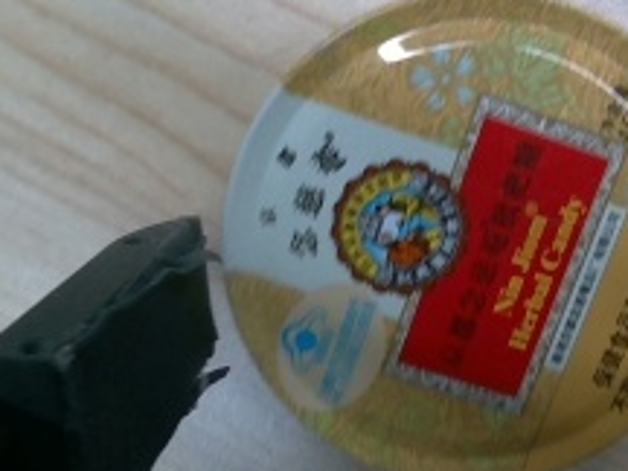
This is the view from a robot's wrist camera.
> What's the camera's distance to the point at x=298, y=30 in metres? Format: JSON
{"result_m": 0.10}
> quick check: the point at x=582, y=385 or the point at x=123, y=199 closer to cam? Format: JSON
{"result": "point at x=582, y=385"}
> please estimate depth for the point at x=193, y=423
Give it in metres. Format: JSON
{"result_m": 0.12}
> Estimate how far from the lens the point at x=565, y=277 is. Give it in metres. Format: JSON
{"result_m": 0.08}
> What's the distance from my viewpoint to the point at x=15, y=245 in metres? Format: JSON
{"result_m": 0.12}
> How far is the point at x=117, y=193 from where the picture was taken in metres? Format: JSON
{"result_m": 0.11}
